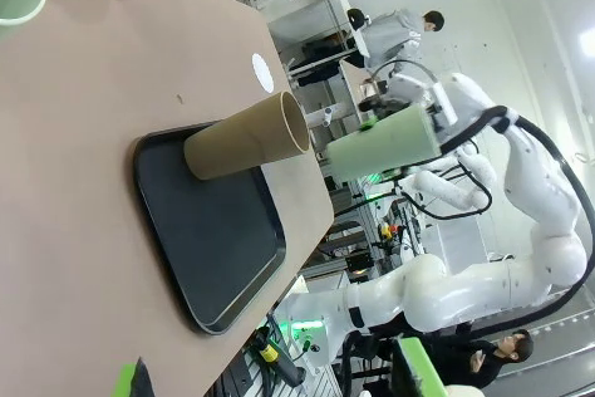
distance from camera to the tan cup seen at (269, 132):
55.0cm
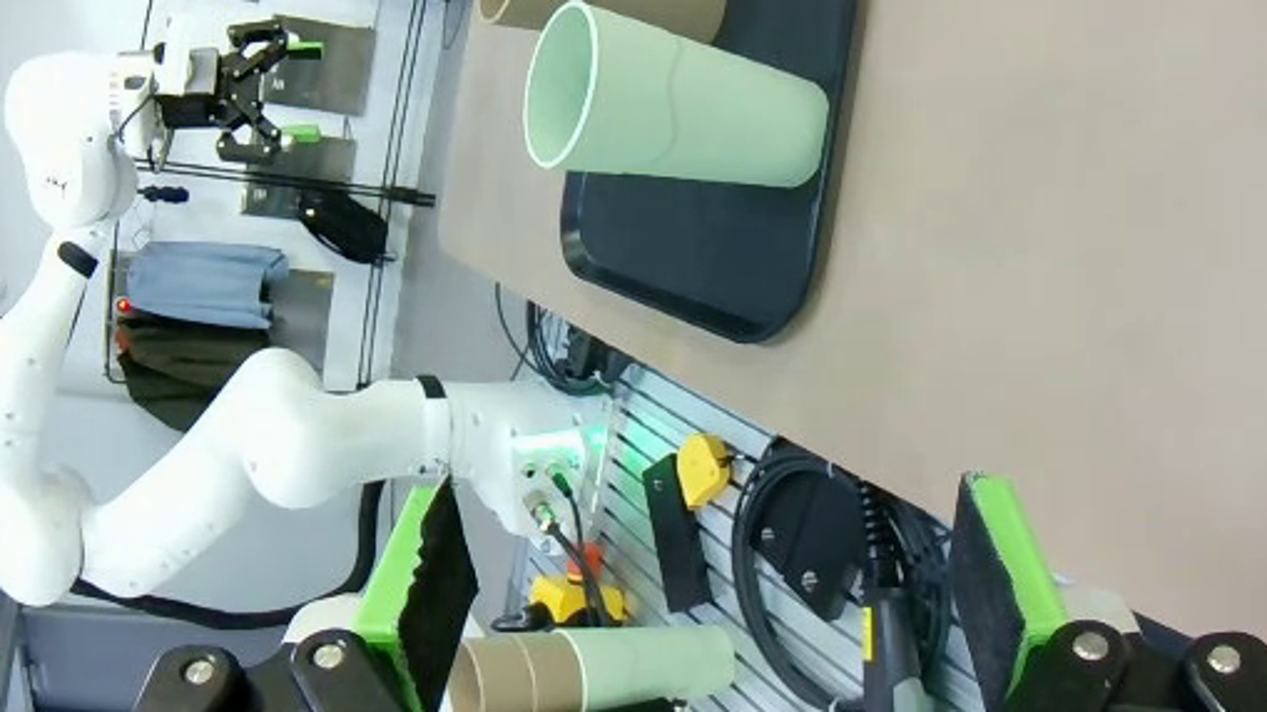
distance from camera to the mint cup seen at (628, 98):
42.9cm
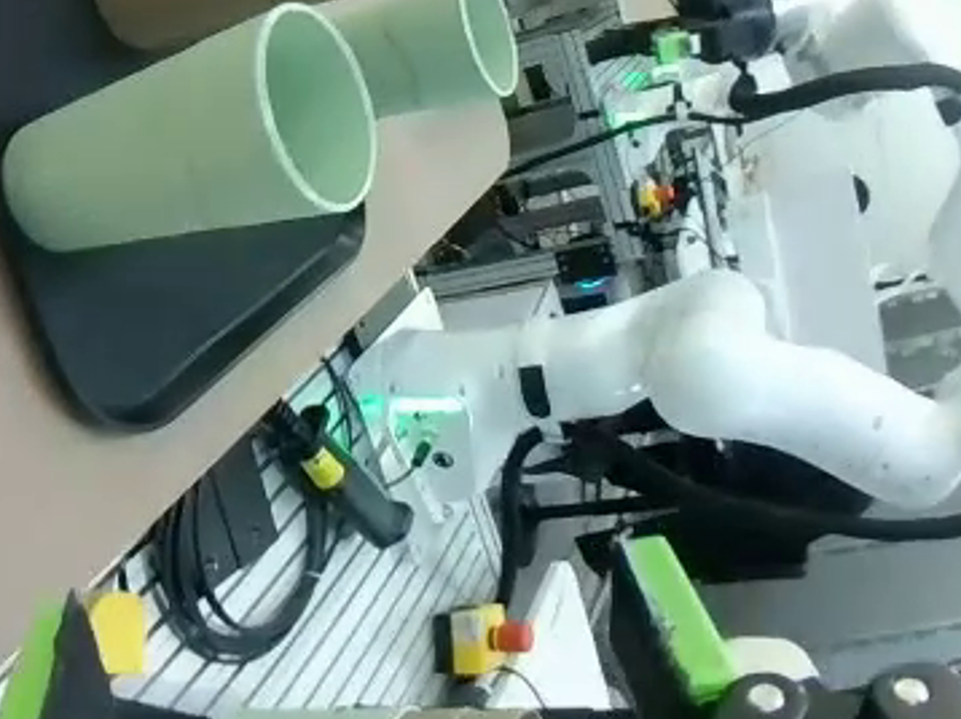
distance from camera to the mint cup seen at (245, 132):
35.9cm
